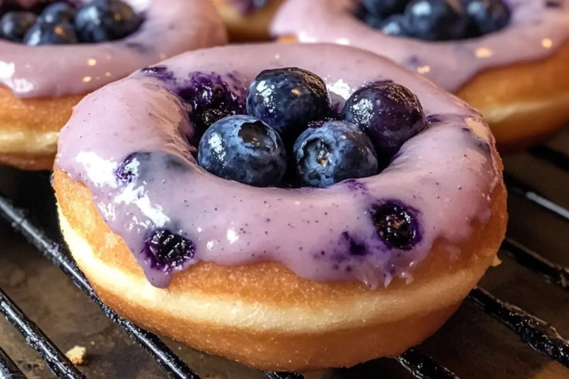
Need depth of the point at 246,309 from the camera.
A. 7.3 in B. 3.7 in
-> A
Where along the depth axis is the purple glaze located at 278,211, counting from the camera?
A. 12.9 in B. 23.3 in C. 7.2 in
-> C
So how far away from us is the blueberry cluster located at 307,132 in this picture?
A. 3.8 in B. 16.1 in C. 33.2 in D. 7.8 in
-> D
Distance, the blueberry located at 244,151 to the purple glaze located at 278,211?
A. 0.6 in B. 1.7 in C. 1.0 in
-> A
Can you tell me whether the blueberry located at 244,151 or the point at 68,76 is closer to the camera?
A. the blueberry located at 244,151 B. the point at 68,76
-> A
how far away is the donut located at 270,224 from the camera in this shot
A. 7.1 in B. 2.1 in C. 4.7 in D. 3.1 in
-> A
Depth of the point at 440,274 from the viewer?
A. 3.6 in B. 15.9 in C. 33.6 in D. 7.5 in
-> D
